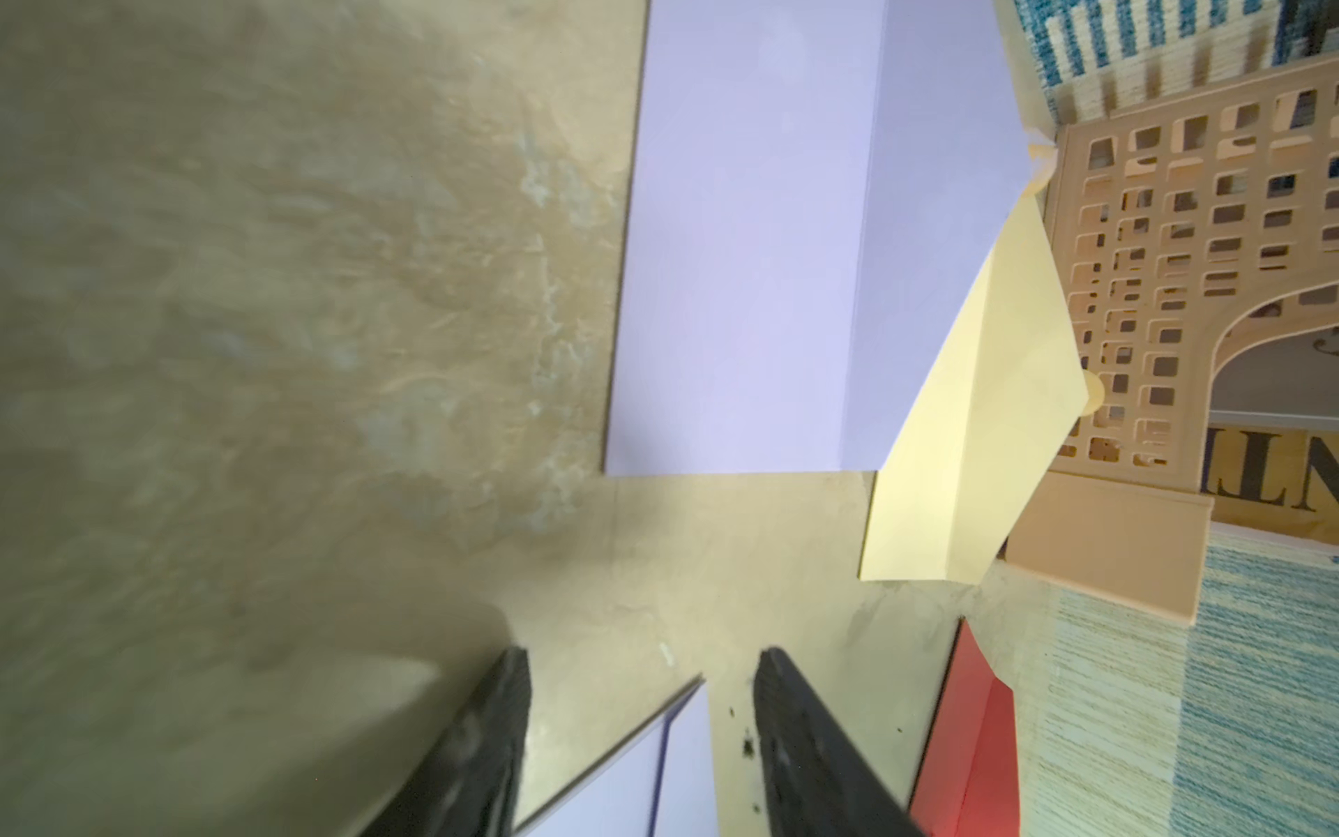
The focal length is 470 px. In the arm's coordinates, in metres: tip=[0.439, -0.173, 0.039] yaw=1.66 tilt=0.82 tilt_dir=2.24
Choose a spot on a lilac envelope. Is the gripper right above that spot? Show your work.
Lilac envelope: at (834, 169)
Spot straight below the gripper: (599, 637)
Offset right in the image ≈ 0.093 m
Offset up in the image ≈ 0.120 m
Image right, in the arm's axes = (cos(yaw), sin(yaw)) = (cos(1.66), sin(1.66)) = (-0.089, 0.996)
Image up, in the arm's axes = (-sin(yaw), cos(yaw)) = (-0.996, -0.089)
Move = offset right · image right + offset up · image up = 0.093 · (-0.089, 0.996) + 0.120 · (-0.996, -0.089) = (-0.128, 0.082) m
New position = tip + move = (0.439, -0.173) + (-0.128, 0.082) = (0.311, -0.091) m
Distance to move = √((-0.128)² + 0.082²) = 0.152 m
Lined up (within 0.02 m)? 0.152 ≥ 0.02, so no
